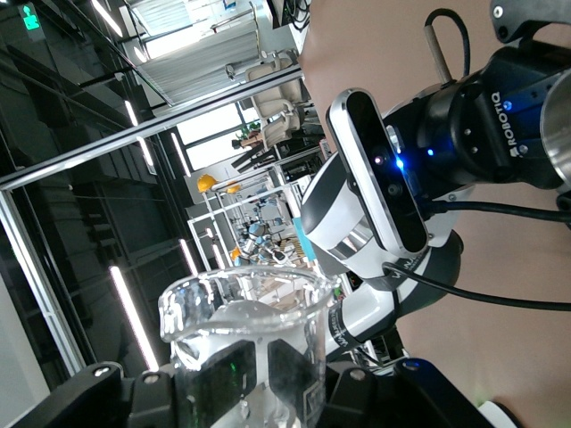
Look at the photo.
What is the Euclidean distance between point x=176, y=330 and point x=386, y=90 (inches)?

25 in

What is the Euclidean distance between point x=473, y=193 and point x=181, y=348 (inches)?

20 in

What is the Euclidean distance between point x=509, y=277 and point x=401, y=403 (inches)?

19 in

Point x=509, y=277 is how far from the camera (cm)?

49 cm

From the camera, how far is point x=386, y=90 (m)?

0.64 m

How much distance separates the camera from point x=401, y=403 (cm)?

10 cm

